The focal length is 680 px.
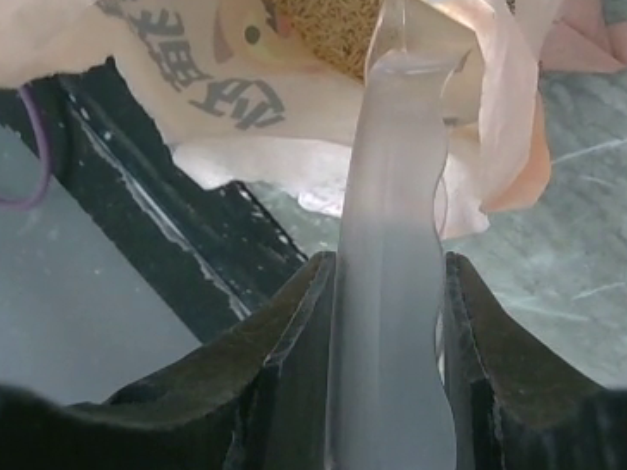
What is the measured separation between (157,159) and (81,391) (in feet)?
0.769

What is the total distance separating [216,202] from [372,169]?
31.0cm

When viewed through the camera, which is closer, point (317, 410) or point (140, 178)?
point (317, 410)

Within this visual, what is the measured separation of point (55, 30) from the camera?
0.442 feet

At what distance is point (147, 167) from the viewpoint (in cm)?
47.0

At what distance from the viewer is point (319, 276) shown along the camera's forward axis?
12.6 cm

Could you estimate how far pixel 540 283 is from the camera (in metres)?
0.369

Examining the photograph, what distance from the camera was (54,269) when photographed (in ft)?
1.808

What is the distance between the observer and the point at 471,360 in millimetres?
86

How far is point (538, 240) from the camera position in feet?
1.180

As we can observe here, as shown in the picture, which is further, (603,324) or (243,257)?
(243,257)

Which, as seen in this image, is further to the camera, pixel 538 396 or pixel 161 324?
pixel 161 324

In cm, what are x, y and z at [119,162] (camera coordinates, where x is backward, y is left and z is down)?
(-47.8, 12.9, -5.0)

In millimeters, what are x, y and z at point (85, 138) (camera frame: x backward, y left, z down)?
(-483, 153, -67)

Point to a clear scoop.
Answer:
(400, 114)

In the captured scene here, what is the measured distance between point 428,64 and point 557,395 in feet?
0.386

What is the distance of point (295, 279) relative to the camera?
126 mm

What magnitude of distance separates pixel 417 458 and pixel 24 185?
1.547ft
